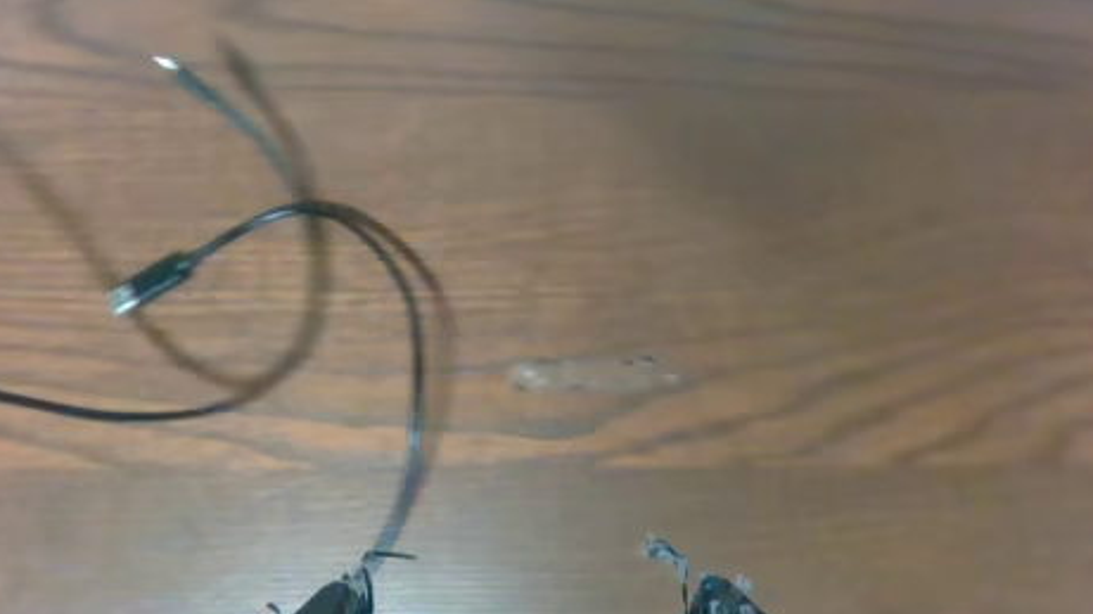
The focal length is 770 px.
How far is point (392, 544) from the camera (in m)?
0.375
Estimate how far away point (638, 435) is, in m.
0.378
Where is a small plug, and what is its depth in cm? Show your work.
Pixel: (164, 276)
Endpoints: (111, 308), (190, 259)
Apparent size = √((190 − 111)² + (308 − 259)²) = 93 px
True size ≈ 4.7 cm
Distance from the camera = focal length × true size ÷ apparent size = 770 × 4.7 ÷ 93 = 38.9 cm
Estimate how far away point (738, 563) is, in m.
0.369
